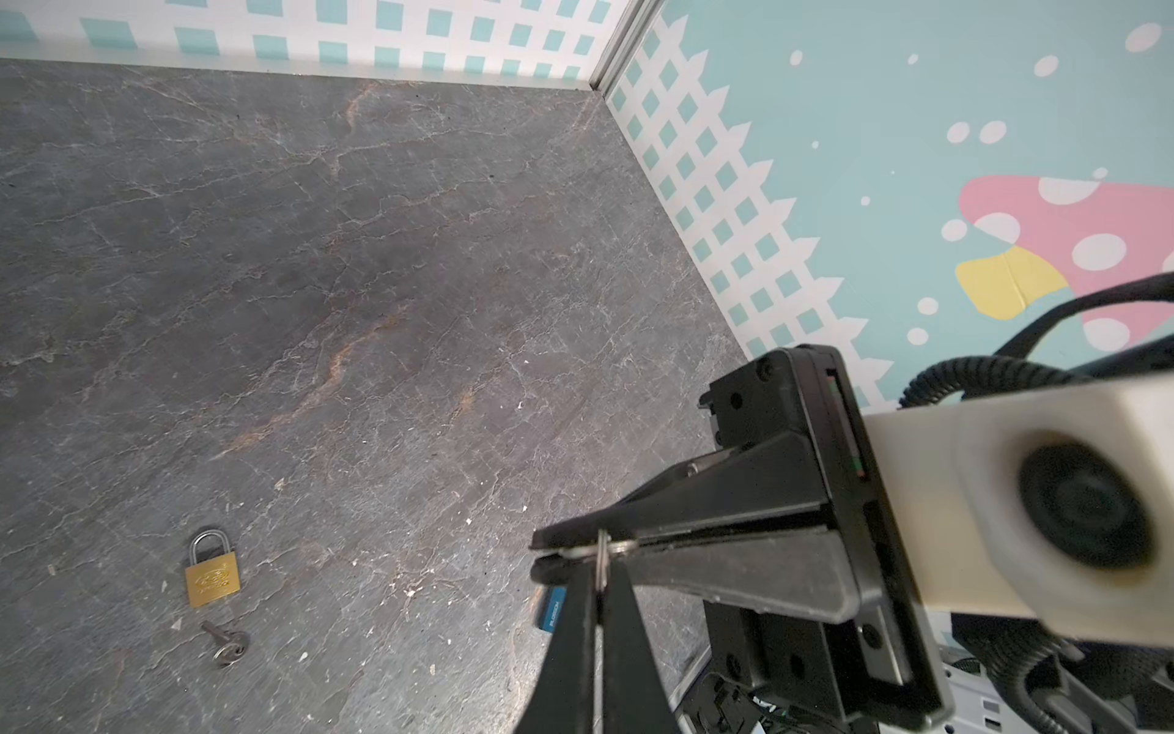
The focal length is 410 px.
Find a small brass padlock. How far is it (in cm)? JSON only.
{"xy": [214, 577], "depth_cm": 26.8}
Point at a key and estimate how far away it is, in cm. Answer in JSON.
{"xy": [234, 640], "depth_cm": 27.0}
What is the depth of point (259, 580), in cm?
28.6
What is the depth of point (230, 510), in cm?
29.2
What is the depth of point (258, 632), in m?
0.277
